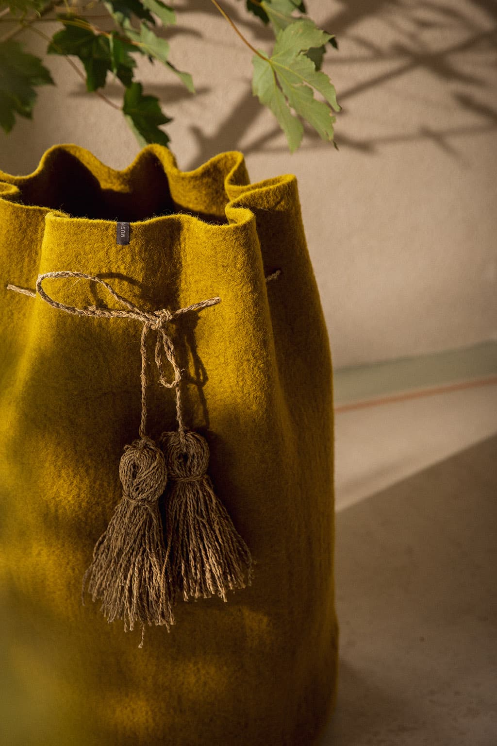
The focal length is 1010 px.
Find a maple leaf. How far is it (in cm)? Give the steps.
Pixel: (296, 83)
Opposite edges: (288, 26), (299, 144)
Size in the image = sqrt((299 - 288)**2 + (144 - 26)**2) = 119 px
Physical size ~ 9.3 cm
Depth = focal length * physical size / size in the image = 1010 * 9.3 / 119 = 78.9 cm
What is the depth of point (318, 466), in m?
0.832
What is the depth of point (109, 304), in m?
0.725
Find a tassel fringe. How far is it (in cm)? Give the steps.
Pixel: (200, 526)
Opposite edges: (177, 432), (225, 601)
Size in the image = sqrt((225 - 177)**2 + (601 - 432)**2) = 176 px
Physical size ~ 12.8 cm
Depth = focal length * physical size / size in the image = 1010 * 12.8 / 176 = 73.5 cm
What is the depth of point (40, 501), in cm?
76.5
